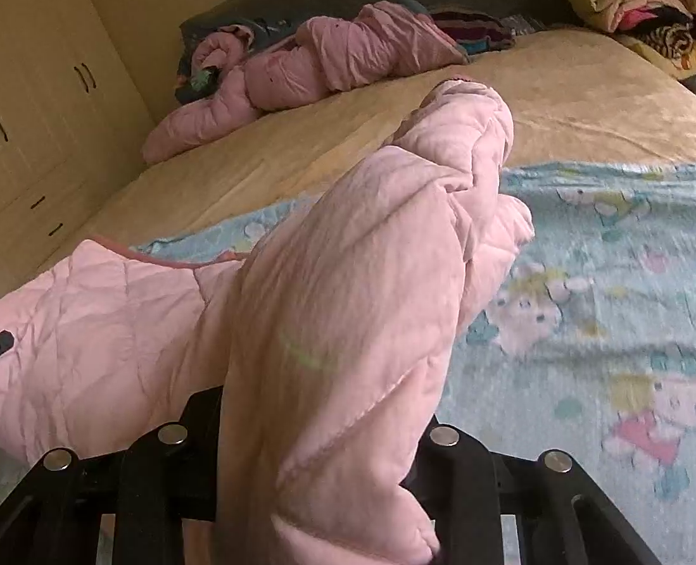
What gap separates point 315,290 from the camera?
3.18 inches

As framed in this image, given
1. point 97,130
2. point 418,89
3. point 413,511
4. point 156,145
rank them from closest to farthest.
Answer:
point 413,511
point 418,89
point 156,145
point 97,130

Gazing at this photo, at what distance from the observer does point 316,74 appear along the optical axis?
119.8 cm

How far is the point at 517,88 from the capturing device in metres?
0.751

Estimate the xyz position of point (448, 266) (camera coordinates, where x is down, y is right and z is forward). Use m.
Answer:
(-0.003, 0.020, 0.077)

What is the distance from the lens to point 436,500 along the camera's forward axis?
0.063 m

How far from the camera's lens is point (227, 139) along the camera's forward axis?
1.309 meters

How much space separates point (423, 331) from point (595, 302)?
29.1 cm

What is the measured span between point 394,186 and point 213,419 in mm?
69

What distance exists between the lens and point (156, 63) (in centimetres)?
214.8

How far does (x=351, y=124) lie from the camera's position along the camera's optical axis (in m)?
0.901

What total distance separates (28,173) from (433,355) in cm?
249.4

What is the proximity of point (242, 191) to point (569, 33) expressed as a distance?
1319 mm

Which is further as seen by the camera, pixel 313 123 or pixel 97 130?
pixel 97 130

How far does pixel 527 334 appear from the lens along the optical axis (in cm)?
29.1

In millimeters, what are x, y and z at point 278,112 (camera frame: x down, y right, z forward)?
(-627, -246, 1328)

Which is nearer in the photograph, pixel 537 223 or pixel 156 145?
pixel 537 223

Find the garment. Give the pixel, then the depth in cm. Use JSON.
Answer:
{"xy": [361, 292], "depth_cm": 7.4}
